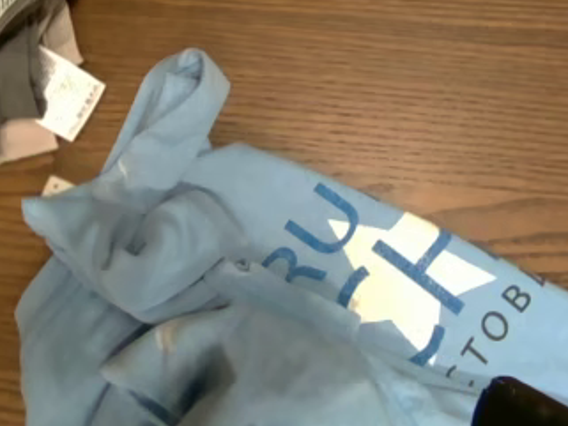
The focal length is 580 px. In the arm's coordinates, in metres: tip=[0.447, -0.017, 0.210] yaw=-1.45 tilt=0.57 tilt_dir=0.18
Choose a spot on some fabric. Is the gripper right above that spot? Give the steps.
Fabric: pixel (273, 331)
Going straight down, the gripper lands at: (220, 303)
Offset right in the picture ≈ 0.026 m
Offset up in the picture ≈ -0.013 m
Picture right, in the arm's axes = (cos(yaw), sin(yaw)) = (cos(-1.45), sin(-1.45)) = (0.121, -0.993)
Picture up, in the arm's axes = (-sin(yaw), cos(yaw)) = (0.993, 0.121)
Move = offset right × picture right + offset up × picture up = 0.026 × (0.121, -0.993) + (-0.013) × (0.993, 0.121) = (-0.010, -0.027) m
Goal = tip + move = (0.447, -0.017) + (-0.010, -0.027) = (0.437, -0.044) m
Length of the move = √((-0.010)² + (-0.027)²) = 0.029 m
Lined up (within 0.02 m)? 0.029 ≥ 0.02, so no
